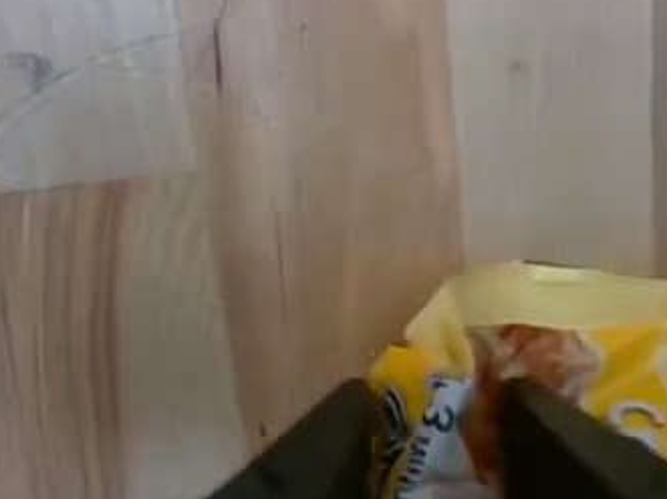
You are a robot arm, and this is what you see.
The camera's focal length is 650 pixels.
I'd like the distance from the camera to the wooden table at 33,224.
~9.3 cm
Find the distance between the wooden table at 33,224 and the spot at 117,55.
~2.6 cm
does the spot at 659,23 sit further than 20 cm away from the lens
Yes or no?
no
